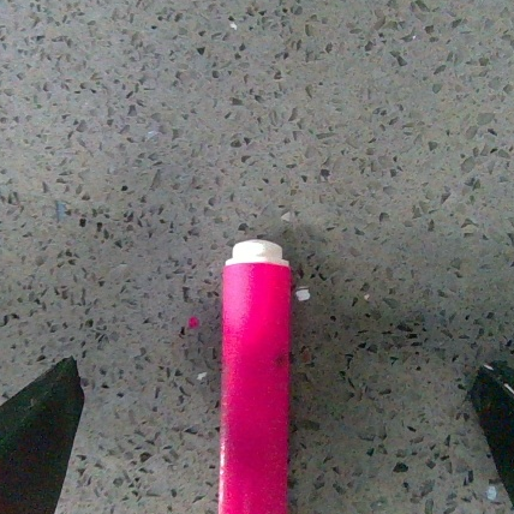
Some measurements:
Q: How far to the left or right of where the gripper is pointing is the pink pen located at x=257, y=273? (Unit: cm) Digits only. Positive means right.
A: -0.2
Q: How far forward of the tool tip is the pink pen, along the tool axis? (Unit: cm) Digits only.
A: 1.3
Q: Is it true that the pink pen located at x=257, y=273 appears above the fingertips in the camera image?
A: yes
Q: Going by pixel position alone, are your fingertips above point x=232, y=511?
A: yes
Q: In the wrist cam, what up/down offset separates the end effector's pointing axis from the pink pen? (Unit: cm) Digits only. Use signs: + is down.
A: -1.7
